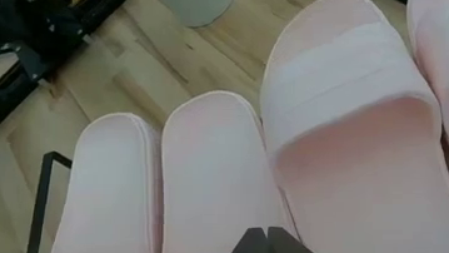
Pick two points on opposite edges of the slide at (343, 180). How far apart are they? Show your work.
Actual span ≈ 8.7 cm
Opposite edges: (286, 197), (442, 151)
Span in pixels = √((442 − 286)² + (197 − 151)²) = 163 px
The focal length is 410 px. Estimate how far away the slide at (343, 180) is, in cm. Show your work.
Distance = focal length × actual span ÷ span in pixels = 410 × 8.7 ÷ 163 = 21.9 cm
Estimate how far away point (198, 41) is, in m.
0.59
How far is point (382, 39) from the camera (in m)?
0.23
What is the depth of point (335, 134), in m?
0.22
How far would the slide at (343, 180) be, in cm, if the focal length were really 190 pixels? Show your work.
Distance = focal length × actual span ÷ span in pixels = 190 × 8.7 ÷ 163 = 10.1 cm
